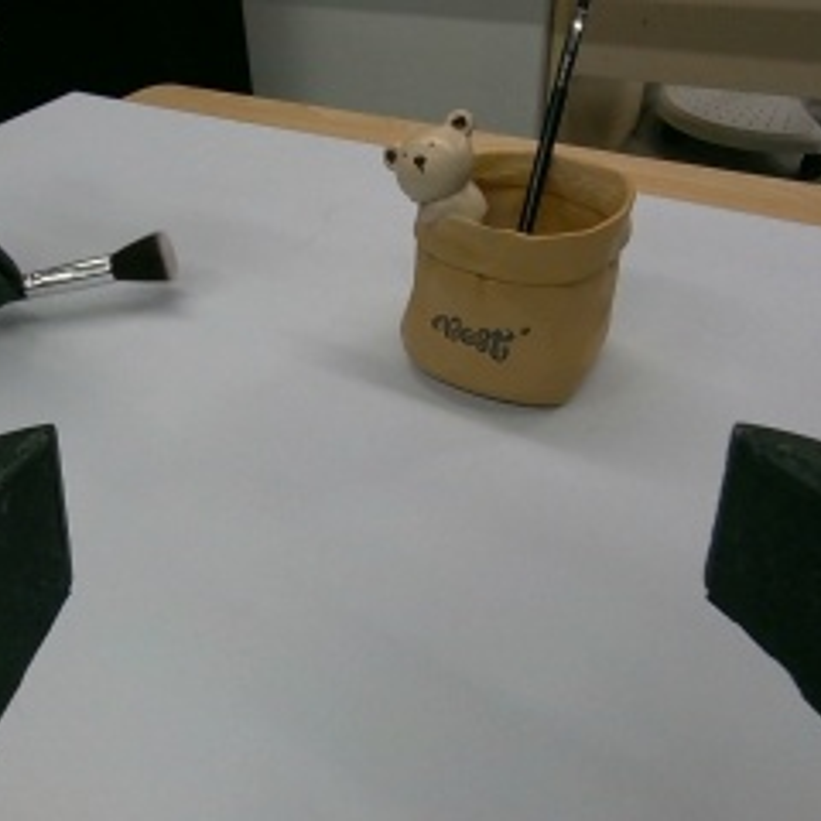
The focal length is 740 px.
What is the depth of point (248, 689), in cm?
21.6
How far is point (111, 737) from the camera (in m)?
0.209
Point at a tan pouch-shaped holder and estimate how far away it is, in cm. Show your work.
Pixel: (511, 306)
Edge pixels: (420, 255), (610, 295)
Apparent size = sqrt((610 - 420)^2 + (295 - 255)^2) = 194 px
True size ≈ 7.0 cm
Depth = focal length * true size / apparent size = 740 * 7.0 / 194 = 26.7 cm
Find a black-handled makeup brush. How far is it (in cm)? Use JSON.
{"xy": [545, 141], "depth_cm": 28.4}
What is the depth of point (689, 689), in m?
0.203
